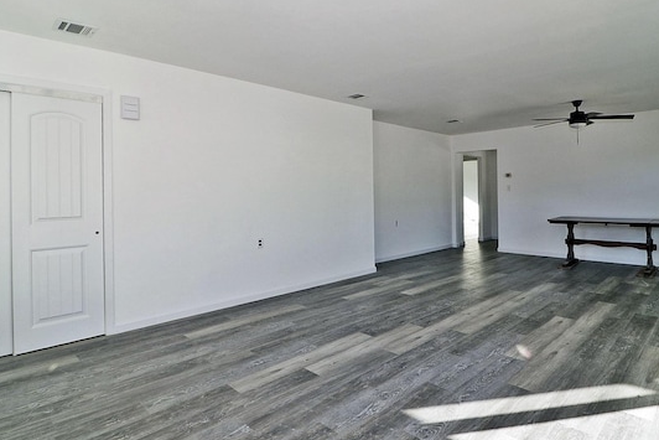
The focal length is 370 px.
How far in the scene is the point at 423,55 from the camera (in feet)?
11.4

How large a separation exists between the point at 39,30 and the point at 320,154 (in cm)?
307

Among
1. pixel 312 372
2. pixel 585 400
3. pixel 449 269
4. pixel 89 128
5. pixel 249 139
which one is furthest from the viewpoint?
pixel 449 269

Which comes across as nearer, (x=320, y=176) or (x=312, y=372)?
(x=312, y=372)

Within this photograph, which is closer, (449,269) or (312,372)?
(312,372)

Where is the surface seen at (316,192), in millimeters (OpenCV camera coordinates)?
(-169, -377, 5114)

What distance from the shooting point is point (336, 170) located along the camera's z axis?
17.6 feet

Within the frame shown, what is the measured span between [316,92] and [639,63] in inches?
139

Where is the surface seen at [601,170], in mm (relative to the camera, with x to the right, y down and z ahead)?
(4771, -869, 6214)

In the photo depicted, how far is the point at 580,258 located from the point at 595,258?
232mm

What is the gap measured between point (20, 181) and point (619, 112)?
786 centimetres

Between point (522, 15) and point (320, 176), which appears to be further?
point (320, 176)

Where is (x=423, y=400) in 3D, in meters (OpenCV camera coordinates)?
(0.58, 1.10, 2.23)

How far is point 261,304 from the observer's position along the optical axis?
14.3 ft

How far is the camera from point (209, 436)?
1.99 meters

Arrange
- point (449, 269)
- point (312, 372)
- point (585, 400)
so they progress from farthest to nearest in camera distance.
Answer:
point (449, 269) > point (312, 372) > point (585, 400)

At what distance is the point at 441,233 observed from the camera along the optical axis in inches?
317

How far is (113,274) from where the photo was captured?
3544mm

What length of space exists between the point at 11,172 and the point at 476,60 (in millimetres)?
4216

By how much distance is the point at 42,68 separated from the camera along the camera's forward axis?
10.6 ft

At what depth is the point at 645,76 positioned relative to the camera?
3.98 meters

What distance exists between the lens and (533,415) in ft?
6.67

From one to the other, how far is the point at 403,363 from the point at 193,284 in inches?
94.7
